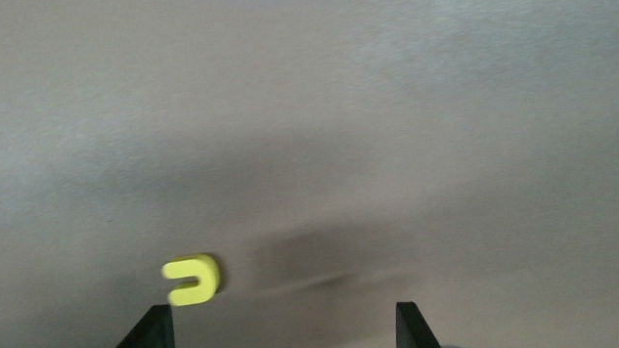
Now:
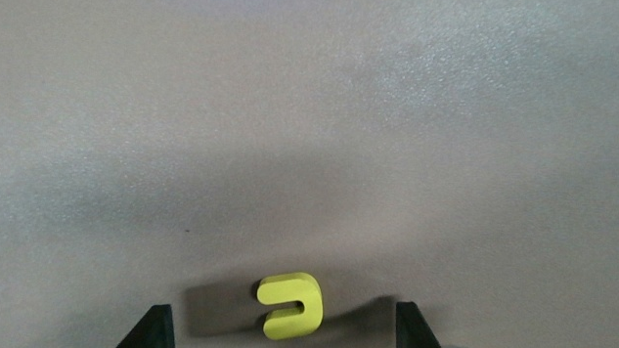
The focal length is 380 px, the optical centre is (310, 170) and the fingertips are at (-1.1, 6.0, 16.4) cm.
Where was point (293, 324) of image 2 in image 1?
[194, 293]
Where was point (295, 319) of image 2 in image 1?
[195, 290]
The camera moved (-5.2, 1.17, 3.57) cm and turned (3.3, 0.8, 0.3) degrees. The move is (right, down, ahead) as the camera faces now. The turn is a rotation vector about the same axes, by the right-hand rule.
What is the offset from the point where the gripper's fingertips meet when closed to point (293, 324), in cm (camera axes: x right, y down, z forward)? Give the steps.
In image 1: (194, 293)
Lens distortion: small
With the camera's turn undone = (194, 293) rotated by (-3.3, -0.8, -0.3) degrees = (186, 319)
Parallax in x = 186 - 293 = -107 px
Pixels from centre = 186 - 310 = -124 px
Depth = (focal length * move right - pixels from centre * move ahead) / parallax = (380 * (-5.2) - (-124) * 3.57) / (-107) = (-1976 - (-442.68)) / (-107) = -1533.32 / (-107) = 14.3 cm
Right of the camera = (x - centre x) * depth / focal length = (293 - 310) * 14.3 / 380 = -0.6 cm
Down from the camera = (y - centre y) * depth / focal length = (324 - 170) * 14.3 / 380 = 5.8 cm
From the fingertips = (right, down, depth) - fingertips = (-0.6, 5.8, 14.3) - (-1.1, 6.0, 16.4) = (0.5, -0.2, -2.1) cm
Would closing now pinch that exact spot? yes
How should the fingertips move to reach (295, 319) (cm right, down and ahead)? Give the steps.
In image 1: (195, 290)
Lens distortion: small
With the camera's turn undone = (195, 290) rotated by (-3.3, -0.8, -0.3) degrees = (187, 316)
Parallax in x = 187 - 295 = -108 px
Pixels from centre = 187 - 310 = -123 px
Depth = (focal length * move right - pixels from centre * move ahead) / parallax = (380 * (-5.2) - (-123) * 3.57) / (-108) = (-1976 - (-439.11)) / (-108) = -1536.89 / (-108) = 14.2 cm
Right of the camera = (x - centre x) * depth / focal length = (295 - 310) * 14.2 / 380 = -0.6 cm
Down from the camera = (y - centre y) * depth / focal length = (319 - 170) * 14.2 / 380 = 5.6 cm
From the fingertips = (right, down, depth) - fingertips = (-0.6, 5.6, 14.2) - (-1.1, 6.0, 16.4) = (0.5, -0.4, -2.2) cm
Would closing now pinch that exact spot? yes
